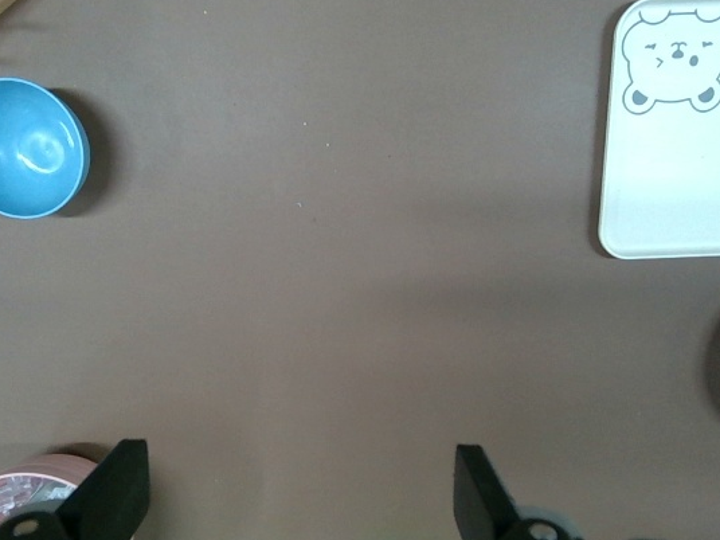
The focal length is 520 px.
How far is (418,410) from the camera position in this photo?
0.629m

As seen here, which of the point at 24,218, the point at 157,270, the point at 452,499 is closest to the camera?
the point at 24,218

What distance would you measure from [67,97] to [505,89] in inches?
18.15

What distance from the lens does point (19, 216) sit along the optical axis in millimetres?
514

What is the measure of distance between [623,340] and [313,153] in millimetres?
419

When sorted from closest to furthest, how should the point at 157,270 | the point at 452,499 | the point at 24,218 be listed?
the point at 24,218, the point at 157,270, the point at 452,499

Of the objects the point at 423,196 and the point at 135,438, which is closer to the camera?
the point at 423,196

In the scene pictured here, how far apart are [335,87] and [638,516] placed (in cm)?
64.7

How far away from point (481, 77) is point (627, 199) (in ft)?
0.687

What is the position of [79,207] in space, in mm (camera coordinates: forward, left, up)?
(560, 310, 69)

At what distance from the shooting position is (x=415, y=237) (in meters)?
0.583

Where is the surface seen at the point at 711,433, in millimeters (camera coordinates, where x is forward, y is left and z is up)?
(653, -431, -201)

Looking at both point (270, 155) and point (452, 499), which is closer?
point (270, 155)

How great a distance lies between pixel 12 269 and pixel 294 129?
0.359 m

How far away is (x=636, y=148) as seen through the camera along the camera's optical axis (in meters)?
0.569

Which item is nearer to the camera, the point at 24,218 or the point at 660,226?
the point at 24,218

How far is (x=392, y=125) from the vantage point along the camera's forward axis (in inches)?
21.87

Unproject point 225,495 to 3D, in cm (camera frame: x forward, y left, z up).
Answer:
(64.5, 17.1, -28.4)

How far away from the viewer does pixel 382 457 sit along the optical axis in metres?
0.641

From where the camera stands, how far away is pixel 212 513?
65.0 centimetres

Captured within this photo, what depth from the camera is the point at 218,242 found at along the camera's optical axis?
22.63 inches

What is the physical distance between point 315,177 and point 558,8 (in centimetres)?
30.1

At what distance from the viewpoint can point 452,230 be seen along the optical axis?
58.3 cm
